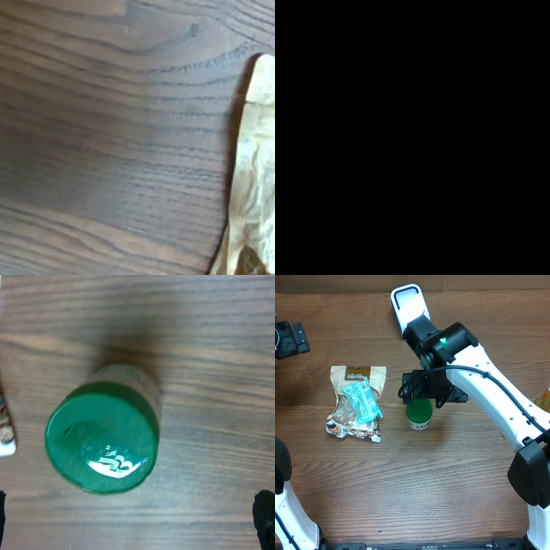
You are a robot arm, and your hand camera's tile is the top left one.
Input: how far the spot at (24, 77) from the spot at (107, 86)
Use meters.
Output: 0.044
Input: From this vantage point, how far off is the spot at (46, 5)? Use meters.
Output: 0.249
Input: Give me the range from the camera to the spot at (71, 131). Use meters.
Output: 0.265
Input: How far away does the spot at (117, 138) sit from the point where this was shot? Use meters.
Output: 0.268
